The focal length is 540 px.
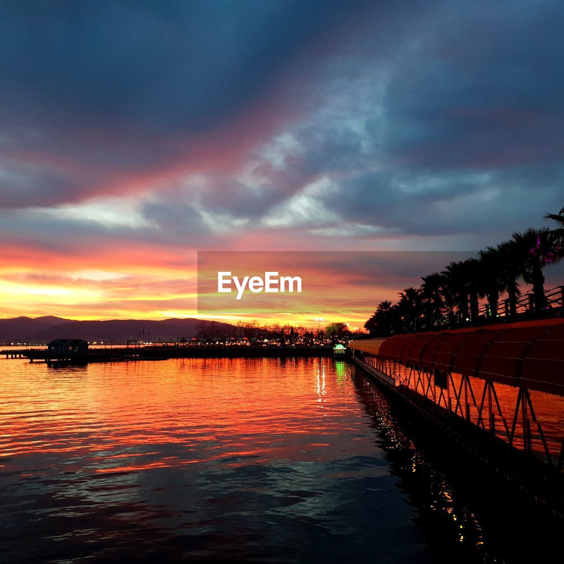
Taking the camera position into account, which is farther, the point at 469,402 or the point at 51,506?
the point at 469,402

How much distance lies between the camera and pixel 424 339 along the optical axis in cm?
3409

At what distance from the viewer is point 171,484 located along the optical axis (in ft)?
70.3

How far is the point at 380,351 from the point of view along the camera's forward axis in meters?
55.3

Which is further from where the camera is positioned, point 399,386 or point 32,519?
point 399,386

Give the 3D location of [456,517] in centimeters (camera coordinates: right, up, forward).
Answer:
(538, -724, 1678)

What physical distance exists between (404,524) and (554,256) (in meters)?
33.9

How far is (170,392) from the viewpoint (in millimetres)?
64250

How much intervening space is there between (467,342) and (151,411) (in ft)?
104

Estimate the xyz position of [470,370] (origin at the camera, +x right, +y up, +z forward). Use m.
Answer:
(7.00, -3.28, 20.23)

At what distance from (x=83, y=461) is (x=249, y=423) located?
1424 centimetres

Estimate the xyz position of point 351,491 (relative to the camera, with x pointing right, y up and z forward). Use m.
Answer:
(2.60, -7.78, 20.28)

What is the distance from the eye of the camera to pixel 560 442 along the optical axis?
1121 inches

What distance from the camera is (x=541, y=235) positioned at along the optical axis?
4466 cm

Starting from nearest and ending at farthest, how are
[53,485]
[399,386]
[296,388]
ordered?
1. [53,485]
2. [399,386]
3. [296,388]

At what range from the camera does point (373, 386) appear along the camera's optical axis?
6869cm

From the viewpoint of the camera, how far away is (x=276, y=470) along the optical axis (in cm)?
2381

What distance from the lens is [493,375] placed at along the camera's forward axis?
1764 cm

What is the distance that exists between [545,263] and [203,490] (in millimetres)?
35574

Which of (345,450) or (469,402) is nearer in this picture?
(345,450)

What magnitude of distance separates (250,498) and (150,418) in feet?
80.0

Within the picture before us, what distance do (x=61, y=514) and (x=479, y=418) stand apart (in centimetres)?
1534

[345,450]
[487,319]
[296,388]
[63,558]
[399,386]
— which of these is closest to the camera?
[63,558]
